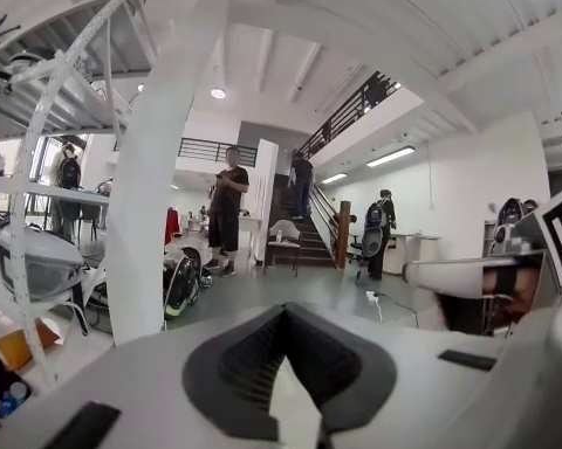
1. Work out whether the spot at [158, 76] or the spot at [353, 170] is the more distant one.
spot at [353, 170]
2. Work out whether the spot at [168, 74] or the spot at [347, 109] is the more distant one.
spot at [347, 109]
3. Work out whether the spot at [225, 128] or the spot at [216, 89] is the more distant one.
spot at [225, 128]
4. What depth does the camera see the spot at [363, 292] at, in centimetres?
182
